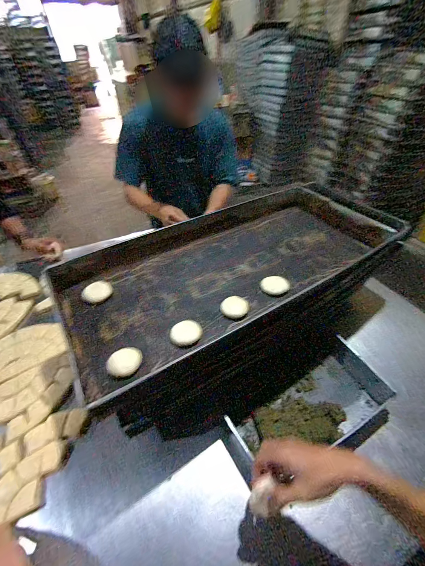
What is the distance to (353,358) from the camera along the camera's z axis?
2.147ft

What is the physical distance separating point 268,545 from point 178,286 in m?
0.52

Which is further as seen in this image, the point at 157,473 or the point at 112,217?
the point at 112,217

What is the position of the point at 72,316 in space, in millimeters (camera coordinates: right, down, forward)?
(-291, 69, 531)

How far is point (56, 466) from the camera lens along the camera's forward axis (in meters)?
0.52

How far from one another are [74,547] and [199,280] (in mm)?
544

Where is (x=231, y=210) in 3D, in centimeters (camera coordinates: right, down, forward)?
(6.1, -23.4, 82.1)

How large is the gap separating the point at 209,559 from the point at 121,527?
6.47 inches

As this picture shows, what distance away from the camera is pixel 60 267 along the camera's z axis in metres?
0.57

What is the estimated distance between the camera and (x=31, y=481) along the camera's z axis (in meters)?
0.51

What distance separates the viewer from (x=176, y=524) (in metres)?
0.47

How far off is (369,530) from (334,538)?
68mm

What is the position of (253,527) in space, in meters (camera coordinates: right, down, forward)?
(0.074, 0.447, 0.468)

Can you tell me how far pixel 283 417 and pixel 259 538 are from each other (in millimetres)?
213

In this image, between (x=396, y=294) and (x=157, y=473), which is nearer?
(x=157, y=473)

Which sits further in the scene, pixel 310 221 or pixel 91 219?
pixel 91 219

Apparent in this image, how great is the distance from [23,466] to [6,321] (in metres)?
0.44

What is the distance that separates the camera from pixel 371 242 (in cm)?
73.4

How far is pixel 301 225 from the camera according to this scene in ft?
2.62

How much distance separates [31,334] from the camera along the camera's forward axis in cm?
74.4

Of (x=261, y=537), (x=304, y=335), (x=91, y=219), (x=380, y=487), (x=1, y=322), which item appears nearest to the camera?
(x=380, y=487)

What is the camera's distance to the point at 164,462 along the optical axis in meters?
0.53

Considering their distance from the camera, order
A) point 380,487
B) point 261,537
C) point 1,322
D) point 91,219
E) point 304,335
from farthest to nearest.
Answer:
1. point 91,219
2. point 1,322
3. point 304,335
4. point 261,537
5. point 380,487
